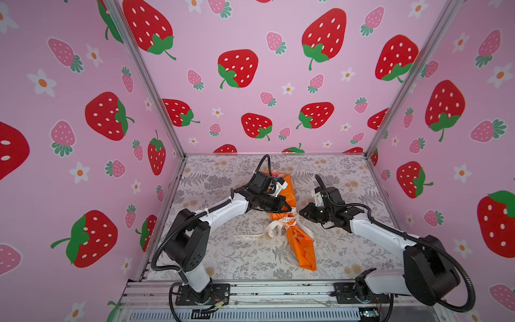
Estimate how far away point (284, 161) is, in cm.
121.3
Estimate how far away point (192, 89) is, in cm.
95.2
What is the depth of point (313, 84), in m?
0.94
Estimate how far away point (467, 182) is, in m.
0.66
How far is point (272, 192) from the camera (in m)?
0.77
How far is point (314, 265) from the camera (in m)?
0.78
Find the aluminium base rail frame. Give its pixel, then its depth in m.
(143, 301), 0.743 m
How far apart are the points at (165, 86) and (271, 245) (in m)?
0.90
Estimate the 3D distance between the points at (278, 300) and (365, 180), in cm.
77.6
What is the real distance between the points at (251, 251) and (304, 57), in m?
0.88
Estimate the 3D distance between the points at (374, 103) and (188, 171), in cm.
109.3
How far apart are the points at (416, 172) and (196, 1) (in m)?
1.12
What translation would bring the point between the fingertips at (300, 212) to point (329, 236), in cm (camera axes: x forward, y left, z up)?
2.8, -13.9, -11.6
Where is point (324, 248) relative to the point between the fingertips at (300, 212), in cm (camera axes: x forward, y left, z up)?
-0.9, -10.7, -15.6
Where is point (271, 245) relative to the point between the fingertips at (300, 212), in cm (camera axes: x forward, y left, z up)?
-0.2, 13.0, -14.6
